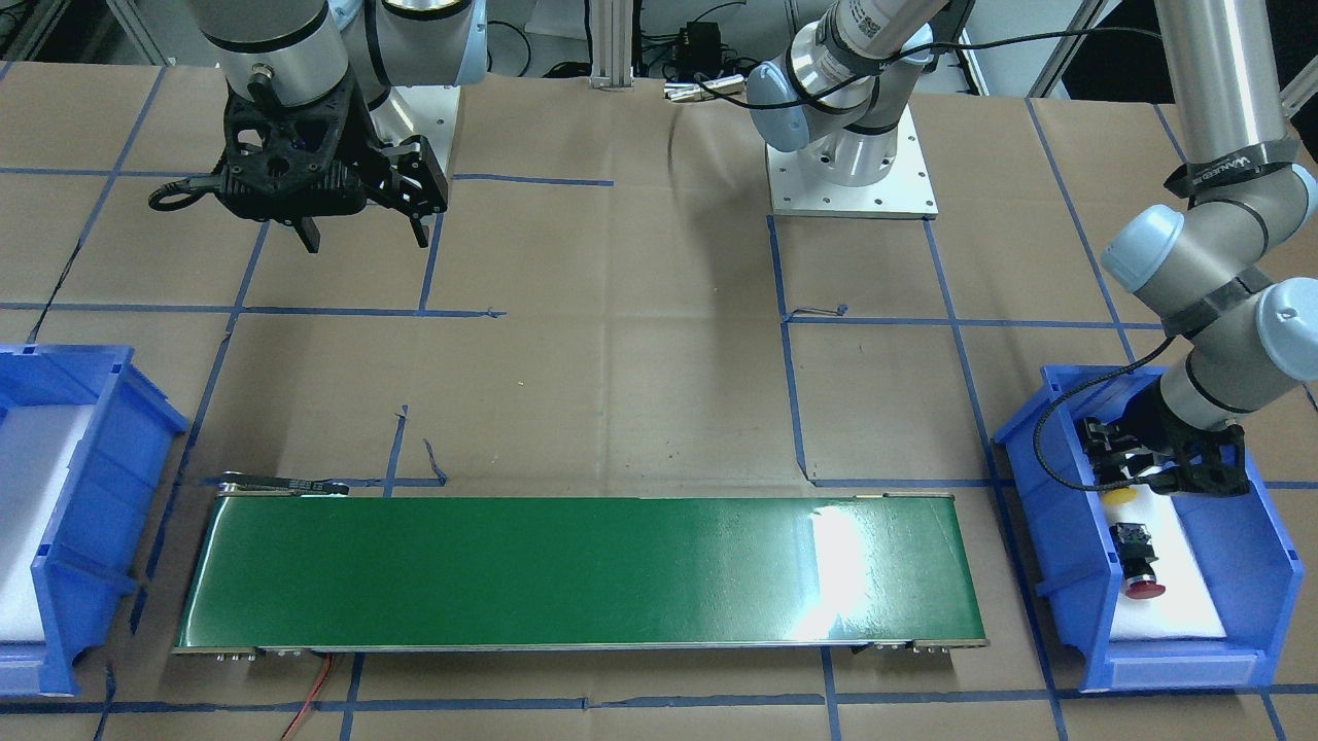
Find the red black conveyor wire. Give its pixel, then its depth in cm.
(327, 660), 73.3 cm
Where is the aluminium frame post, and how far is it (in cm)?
(613, 21), 109.0 cm
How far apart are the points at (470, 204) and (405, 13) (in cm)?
26.2
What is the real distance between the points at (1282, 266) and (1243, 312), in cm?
66.9
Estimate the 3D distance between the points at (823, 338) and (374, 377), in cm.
59.1
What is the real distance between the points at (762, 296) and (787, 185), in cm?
20.9
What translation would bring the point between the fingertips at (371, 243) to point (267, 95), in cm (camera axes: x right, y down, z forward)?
1.6, -5.3, -19.4
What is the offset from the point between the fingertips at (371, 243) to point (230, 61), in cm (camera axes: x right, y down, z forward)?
-0.3, -7.1, -19.8
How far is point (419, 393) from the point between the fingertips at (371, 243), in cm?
31.8
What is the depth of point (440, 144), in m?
1.10
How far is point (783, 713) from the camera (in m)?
0.74
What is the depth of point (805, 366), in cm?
95.0
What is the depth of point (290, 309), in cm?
95.3
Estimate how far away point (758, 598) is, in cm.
72.8
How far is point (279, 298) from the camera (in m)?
0.96
